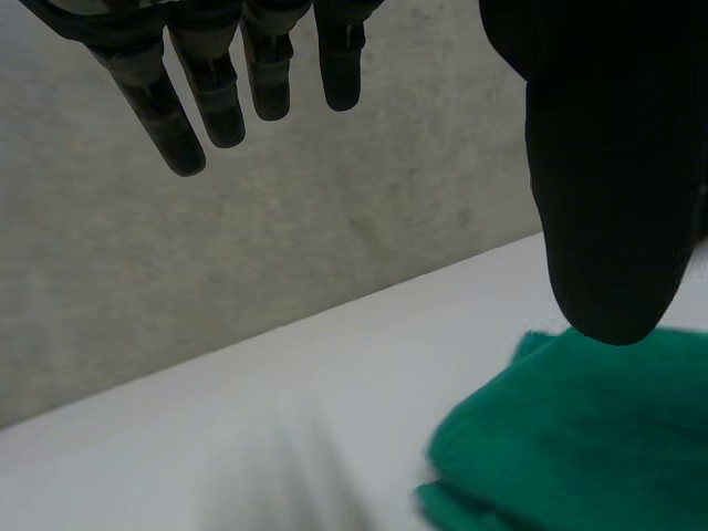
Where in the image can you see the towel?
[575, 443]

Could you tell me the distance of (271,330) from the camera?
0.670 meters

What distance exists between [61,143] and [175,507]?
481mm

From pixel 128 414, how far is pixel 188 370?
10.2 centimetres

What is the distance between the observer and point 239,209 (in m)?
0.634

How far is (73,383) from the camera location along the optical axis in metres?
0.597

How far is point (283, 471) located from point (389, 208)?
1.543 feet

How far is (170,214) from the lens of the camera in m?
0.607

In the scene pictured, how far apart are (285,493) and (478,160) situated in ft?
2.034

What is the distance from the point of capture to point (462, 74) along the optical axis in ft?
2.345

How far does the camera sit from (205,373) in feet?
1.866

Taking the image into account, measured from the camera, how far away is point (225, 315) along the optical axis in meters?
0.648

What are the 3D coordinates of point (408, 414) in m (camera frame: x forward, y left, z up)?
(0.353, -0.044, -0.118)

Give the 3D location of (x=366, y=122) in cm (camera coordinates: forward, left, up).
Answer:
(67.6, -1.8, 22.9)

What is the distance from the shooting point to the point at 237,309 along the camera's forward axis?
0.652 metres

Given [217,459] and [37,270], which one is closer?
[217,459]

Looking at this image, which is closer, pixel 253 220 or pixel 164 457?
pixel 164 457
